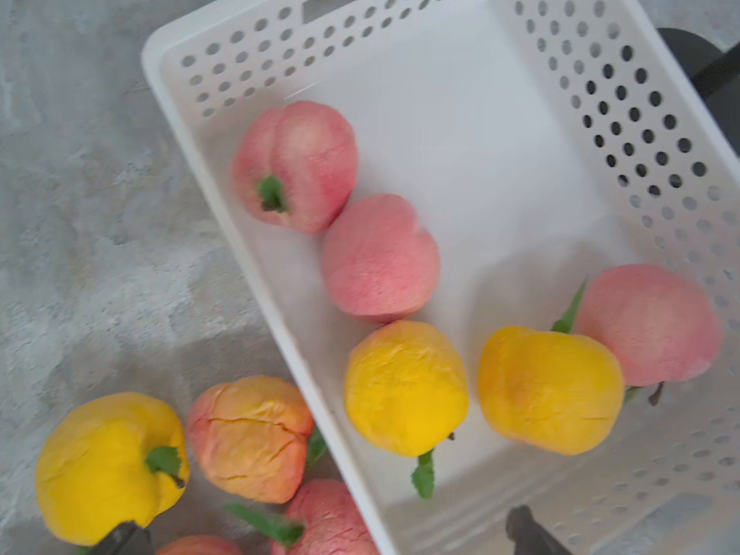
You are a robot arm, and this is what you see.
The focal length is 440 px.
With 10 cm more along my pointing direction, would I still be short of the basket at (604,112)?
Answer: Yes
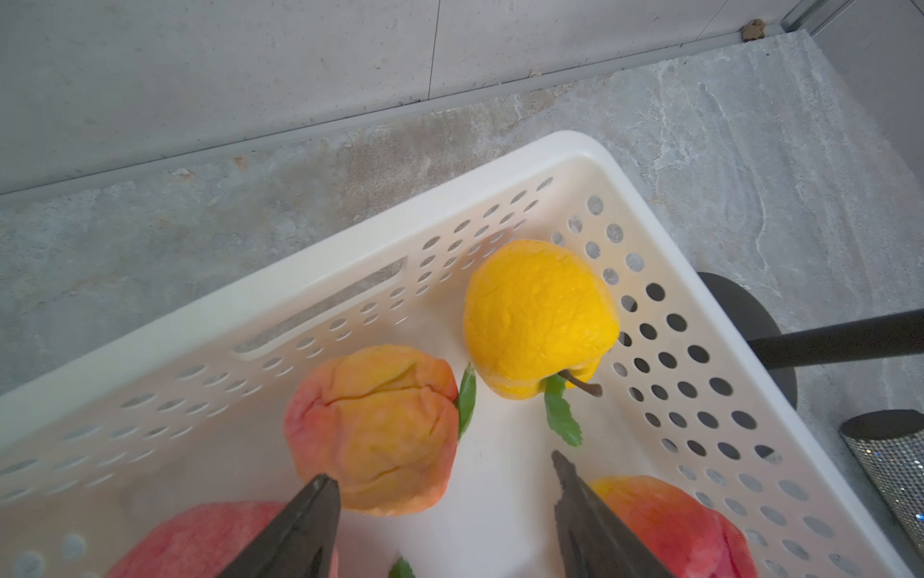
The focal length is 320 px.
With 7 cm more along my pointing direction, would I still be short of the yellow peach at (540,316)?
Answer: No
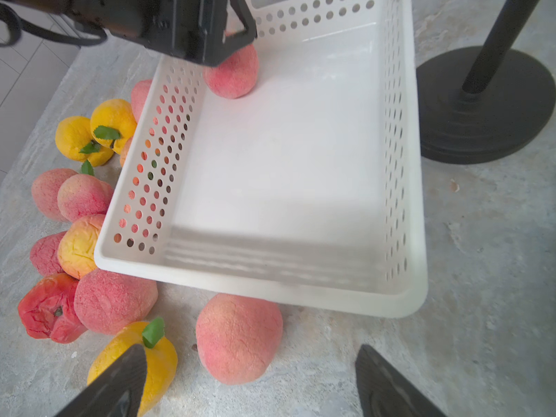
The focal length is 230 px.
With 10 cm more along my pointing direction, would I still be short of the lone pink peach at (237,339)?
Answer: No
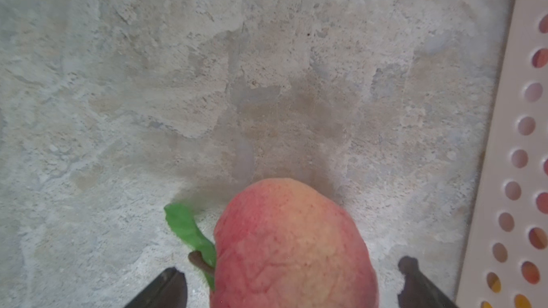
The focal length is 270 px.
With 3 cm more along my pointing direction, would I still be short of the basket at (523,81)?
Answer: Yes
